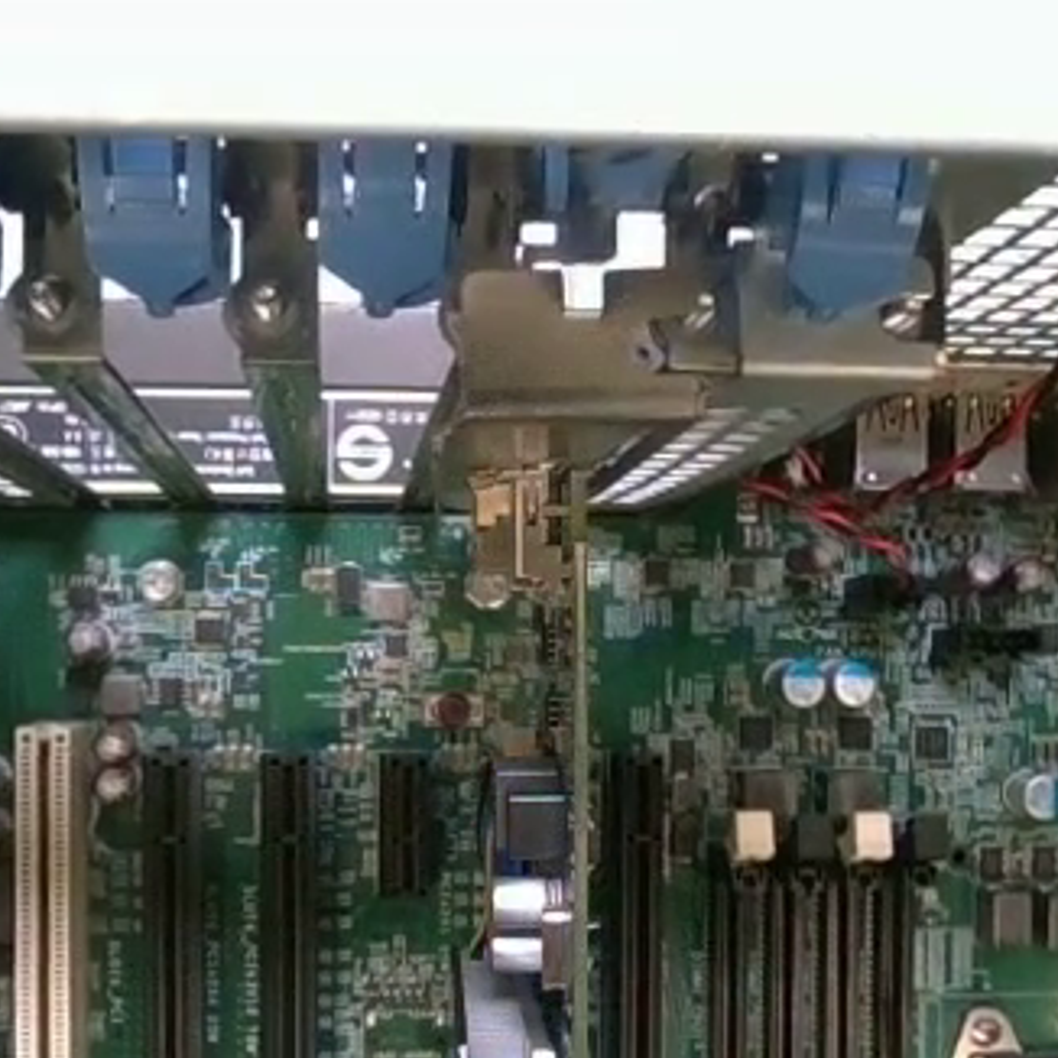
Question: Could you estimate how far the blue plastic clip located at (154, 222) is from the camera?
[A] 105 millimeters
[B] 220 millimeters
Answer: A

